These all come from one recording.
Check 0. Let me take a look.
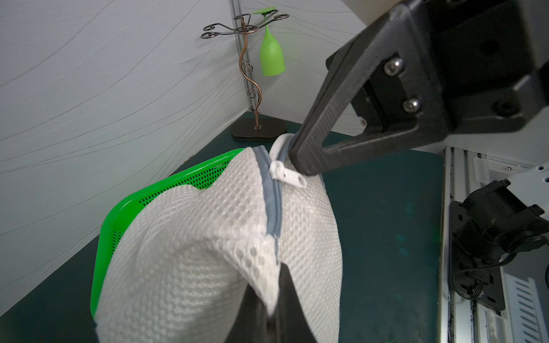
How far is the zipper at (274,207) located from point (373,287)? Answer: 0.381 metres.
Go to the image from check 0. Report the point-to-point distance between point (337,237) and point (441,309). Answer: 0.354 metres.
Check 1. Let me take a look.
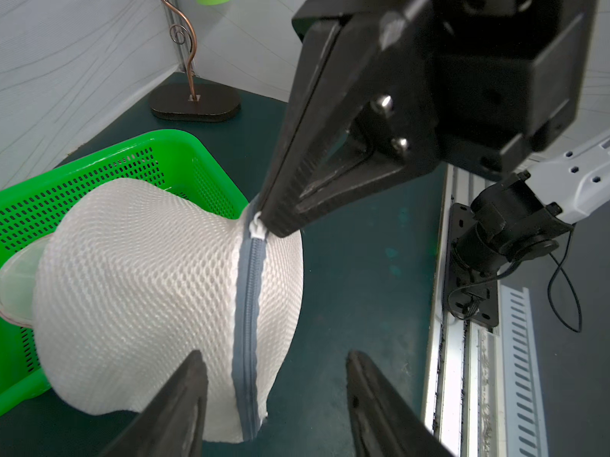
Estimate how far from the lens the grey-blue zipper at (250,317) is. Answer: 0.099 metres.
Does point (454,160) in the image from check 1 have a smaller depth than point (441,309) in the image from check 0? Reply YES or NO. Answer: YES.
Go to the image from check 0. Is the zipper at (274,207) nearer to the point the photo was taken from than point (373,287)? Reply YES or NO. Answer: YES.
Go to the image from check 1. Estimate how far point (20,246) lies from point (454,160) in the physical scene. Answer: 0.528 metres.
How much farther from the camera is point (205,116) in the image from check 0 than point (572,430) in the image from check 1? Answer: 0.371 metres.
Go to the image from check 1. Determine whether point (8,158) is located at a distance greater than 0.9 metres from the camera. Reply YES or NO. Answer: NO.
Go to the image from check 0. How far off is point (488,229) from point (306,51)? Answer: 0.603 metres.
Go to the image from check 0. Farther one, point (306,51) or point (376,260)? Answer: Point (306,51).
